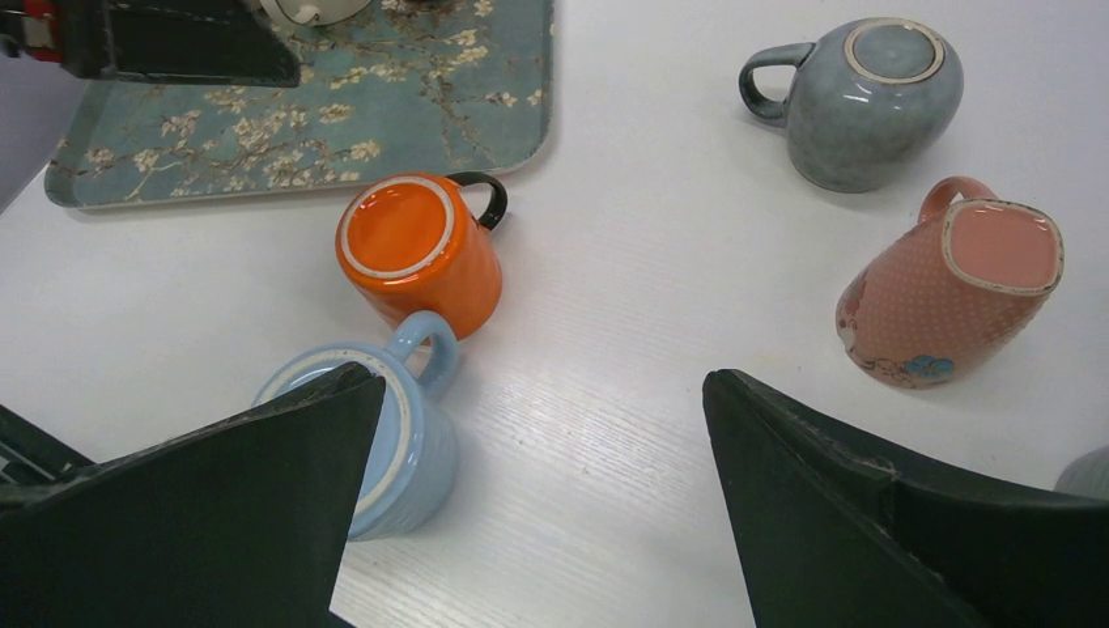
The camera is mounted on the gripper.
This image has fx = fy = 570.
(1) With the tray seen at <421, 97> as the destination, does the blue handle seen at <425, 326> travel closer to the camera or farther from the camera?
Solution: farther
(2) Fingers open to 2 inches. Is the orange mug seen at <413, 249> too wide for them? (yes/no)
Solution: yes
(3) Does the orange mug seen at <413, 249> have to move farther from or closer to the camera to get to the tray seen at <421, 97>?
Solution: farther
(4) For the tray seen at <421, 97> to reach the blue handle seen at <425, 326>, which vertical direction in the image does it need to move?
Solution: down
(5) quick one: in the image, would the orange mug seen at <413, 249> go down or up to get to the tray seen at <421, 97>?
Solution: up
